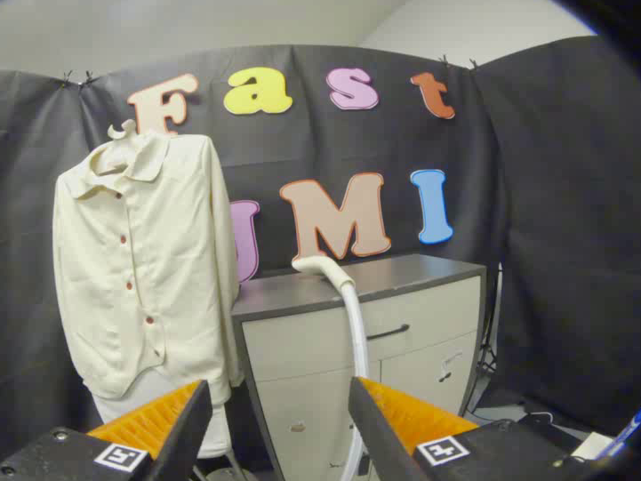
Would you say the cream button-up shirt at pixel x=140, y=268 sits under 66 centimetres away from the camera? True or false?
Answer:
True
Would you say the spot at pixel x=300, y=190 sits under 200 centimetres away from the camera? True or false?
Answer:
True
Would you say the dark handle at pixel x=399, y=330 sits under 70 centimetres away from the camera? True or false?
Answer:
True
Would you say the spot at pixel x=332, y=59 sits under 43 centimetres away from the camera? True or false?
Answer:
False
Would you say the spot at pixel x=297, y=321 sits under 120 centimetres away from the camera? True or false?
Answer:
True
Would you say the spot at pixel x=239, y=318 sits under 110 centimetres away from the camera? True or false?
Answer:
True
